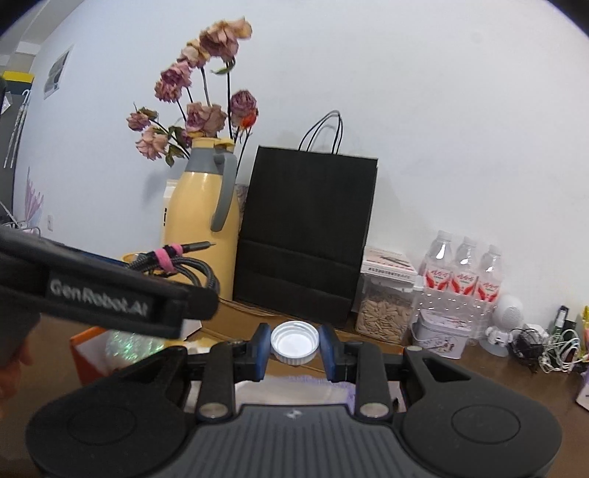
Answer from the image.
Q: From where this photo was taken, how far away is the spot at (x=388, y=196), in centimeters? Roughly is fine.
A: 56 centimeters
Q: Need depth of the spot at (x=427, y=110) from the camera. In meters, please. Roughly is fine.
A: 0.49 meters
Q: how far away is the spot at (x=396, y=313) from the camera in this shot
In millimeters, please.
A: 466 millimeters
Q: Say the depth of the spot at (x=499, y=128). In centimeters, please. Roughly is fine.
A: 44 centimeters
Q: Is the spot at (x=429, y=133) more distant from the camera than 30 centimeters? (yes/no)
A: Yes
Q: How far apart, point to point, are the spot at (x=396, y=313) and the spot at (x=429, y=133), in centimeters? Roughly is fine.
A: 39 centimeters
